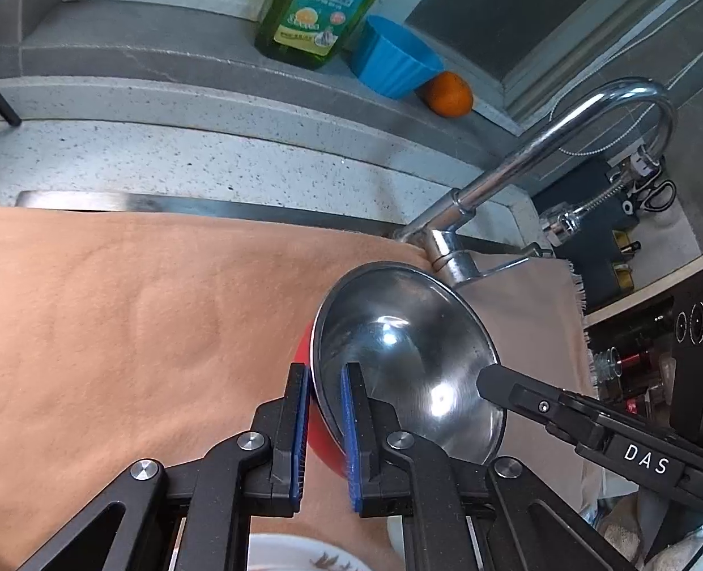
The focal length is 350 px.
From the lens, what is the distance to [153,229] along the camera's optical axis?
218 millimetres

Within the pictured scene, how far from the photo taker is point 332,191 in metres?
0.381

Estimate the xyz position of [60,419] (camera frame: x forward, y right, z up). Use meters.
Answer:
(0.138, -0.167, -0.080)

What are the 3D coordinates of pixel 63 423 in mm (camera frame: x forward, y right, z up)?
(138, -165, -82)

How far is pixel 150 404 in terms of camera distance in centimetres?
17.5

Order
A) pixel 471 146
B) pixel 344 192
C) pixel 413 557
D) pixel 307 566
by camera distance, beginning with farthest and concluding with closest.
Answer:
1. pixel 471 146
2. pixel 344 192
3. pixel 307 566
4. pixel 413 557

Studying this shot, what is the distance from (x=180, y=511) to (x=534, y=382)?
0.518 feet

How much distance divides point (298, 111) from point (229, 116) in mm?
74

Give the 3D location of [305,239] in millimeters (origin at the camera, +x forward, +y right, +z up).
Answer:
(287, -38, 38)

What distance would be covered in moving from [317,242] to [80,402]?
0.725 feet

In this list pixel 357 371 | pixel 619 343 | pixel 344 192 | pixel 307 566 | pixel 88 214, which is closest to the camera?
pixel 357 371

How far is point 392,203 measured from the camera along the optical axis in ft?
1.407

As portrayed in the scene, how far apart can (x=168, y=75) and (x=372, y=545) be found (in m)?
0.442

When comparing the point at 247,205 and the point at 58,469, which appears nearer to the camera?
the point at 58,469

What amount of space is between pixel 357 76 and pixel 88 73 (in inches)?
11.76

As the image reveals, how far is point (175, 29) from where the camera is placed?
0.245m

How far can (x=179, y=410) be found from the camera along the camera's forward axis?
0.600 ft

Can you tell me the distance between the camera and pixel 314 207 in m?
0.356

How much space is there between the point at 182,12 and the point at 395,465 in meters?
0.435

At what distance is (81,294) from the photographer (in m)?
0.173

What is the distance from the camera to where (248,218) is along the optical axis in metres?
0.304

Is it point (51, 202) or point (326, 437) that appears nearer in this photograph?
point (326, 437)

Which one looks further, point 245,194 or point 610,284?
point 610,284
